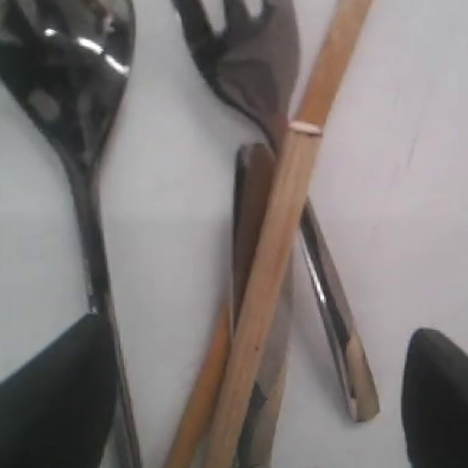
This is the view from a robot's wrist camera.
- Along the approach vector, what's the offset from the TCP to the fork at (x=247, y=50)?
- 1.5 in
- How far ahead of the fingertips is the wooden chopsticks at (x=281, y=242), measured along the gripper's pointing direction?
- 1.2 in
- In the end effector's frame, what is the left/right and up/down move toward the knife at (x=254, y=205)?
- Left by 0.1 in, up by 1.2 in
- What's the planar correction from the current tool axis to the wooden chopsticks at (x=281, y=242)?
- Right by 0.2 in, up by 0.9 in
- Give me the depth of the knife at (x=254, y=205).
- 5.5 in
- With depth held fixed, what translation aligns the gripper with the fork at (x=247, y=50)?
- Left by 0.1 in, up by 2.6 in
